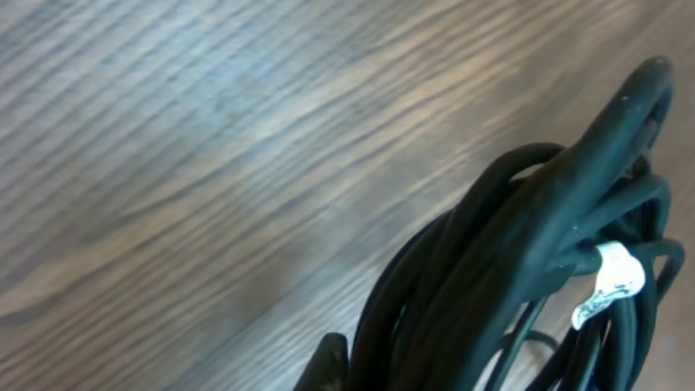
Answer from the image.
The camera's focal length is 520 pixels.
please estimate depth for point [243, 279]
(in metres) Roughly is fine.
0.24 metres
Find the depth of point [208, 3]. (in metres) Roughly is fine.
0.23 metres
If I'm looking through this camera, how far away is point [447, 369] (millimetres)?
76 millimetres
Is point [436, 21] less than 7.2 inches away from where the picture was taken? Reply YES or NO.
NO
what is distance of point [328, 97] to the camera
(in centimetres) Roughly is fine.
25 centimetres
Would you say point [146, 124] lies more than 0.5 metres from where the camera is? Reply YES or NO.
NO
